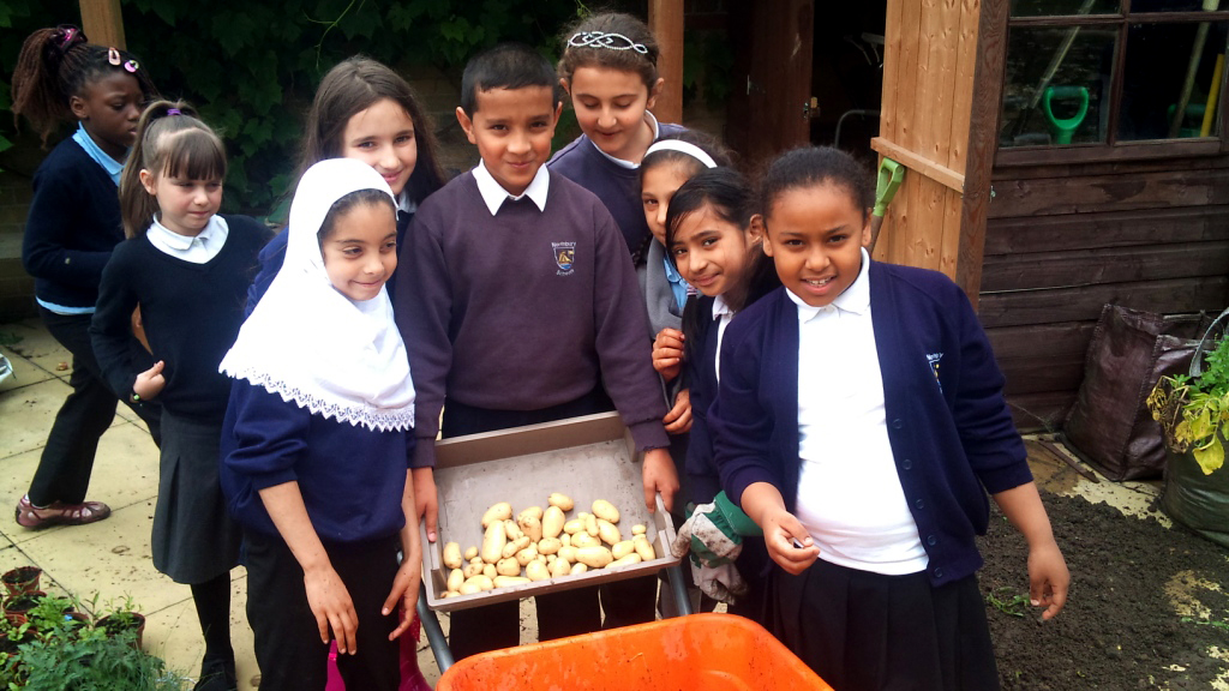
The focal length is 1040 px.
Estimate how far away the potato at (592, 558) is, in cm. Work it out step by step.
Edge pixels: (574, 557), (613, 557)
Physical size ≈ 8.1 cm
Size in the image = 613 - 574 = 39 px
Distance = focal length * physical size / size in the image = 1040 * 8.1 / 39 = 216.0 cm
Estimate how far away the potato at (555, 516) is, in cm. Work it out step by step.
Edge pixels: (561, 495), (544, 538)
Physical size ≈ 10.3 cm
Size in the image = sqrt((561 - 544)^2 + (538 - 495)^2) = 46 px
Distance = focal length * physical size / size in the image = 1040 * 10.3 / 46 = 232.9 cm
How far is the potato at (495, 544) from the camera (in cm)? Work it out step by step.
Edge pixels: (499, 521), (490, 563)
Physical size ≈ 9.4 cm
Size in the image = sqrt((499 - 490)^2 + (563 - 521)^2) = 43 px
Distance = focal length * physical size / size in the image = 1040 * 9.4 / 43 = 227.3 cm
